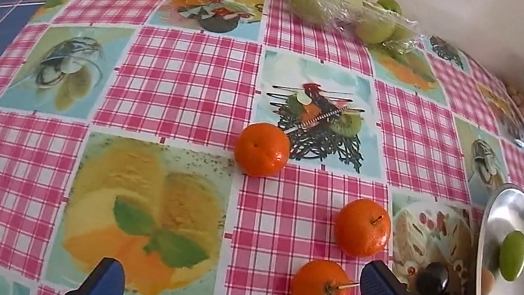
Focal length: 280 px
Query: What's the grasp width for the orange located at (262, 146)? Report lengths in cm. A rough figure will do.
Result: 4 cm
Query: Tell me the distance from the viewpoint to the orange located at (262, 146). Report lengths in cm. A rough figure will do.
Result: 18 cm
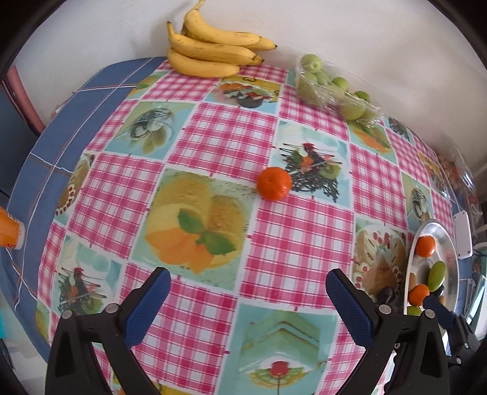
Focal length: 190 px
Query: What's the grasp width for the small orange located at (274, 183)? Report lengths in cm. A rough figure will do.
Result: 4 cm
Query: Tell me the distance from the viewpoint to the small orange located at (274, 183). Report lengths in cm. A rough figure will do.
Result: 19 cm
